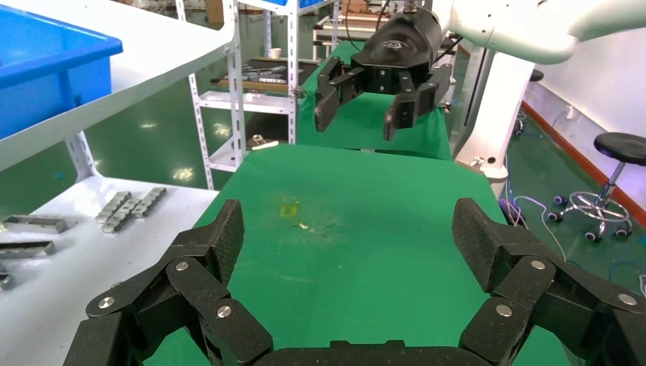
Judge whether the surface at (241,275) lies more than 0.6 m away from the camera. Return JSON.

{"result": false}

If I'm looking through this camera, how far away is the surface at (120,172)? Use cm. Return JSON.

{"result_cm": 209.1}

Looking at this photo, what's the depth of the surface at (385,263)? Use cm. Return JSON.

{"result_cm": 52.7}

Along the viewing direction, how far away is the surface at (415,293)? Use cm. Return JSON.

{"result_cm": 48.4}

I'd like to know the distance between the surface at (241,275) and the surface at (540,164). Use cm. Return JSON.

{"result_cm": 268.1}

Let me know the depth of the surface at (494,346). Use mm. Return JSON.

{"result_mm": 74}

